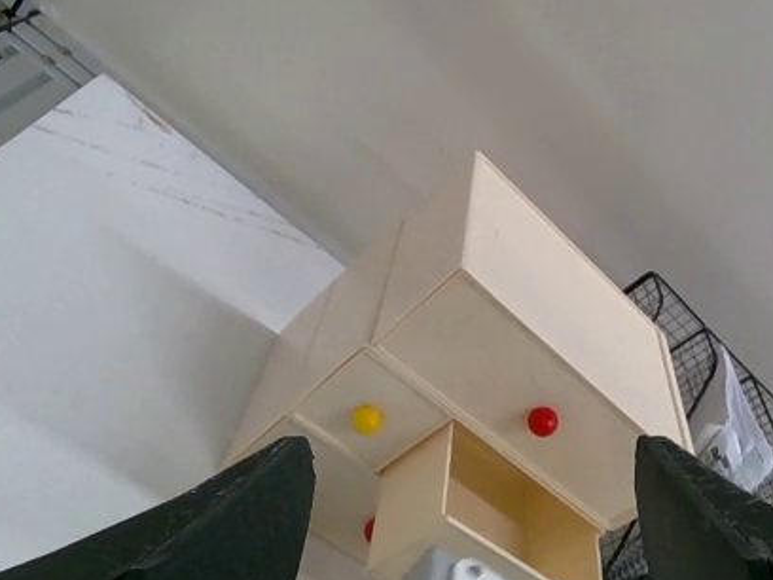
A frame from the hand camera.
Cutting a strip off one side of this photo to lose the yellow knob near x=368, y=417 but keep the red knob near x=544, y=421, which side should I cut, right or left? Left.
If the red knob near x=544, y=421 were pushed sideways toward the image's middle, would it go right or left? Left.
